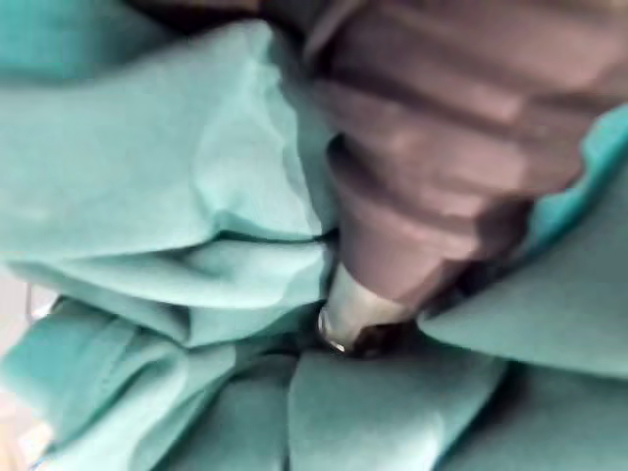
In camera coordinates, the spot at pixel column 365, row 207 has a depth of 0.064 m.
From the viewpoint of this photo, the spot at pixel column 211, row 60 is 0.066 m away.
The range from the camera to the spot at pixel column 294, row 88 is 0.070 m.
The spot at pixel column 365, row 207 lies at a distance from the spot at pixel column 254, row 35 of about 0.046 m.
